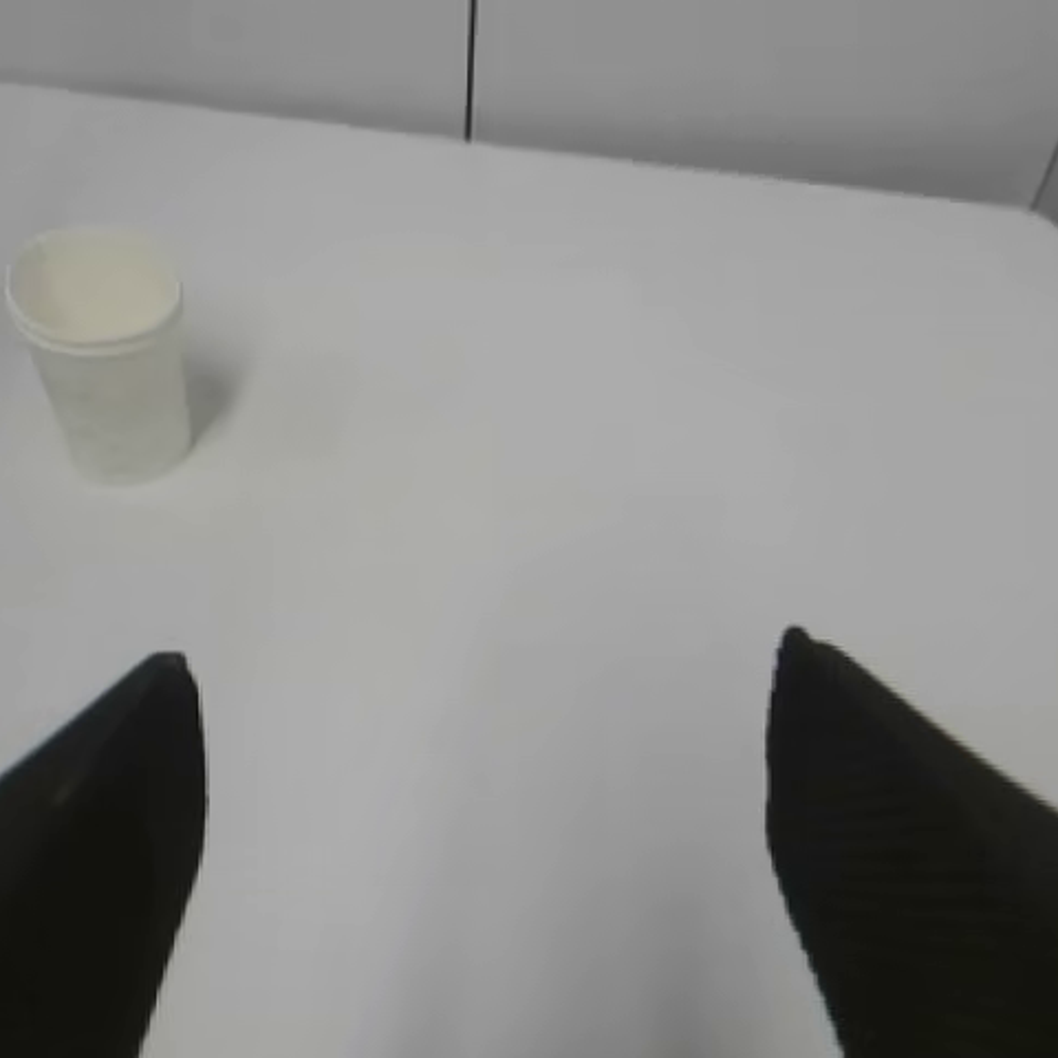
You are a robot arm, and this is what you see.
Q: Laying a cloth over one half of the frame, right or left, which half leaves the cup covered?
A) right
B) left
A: B) left
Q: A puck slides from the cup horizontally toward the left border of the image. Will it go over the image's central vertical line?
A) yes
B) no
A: B) no
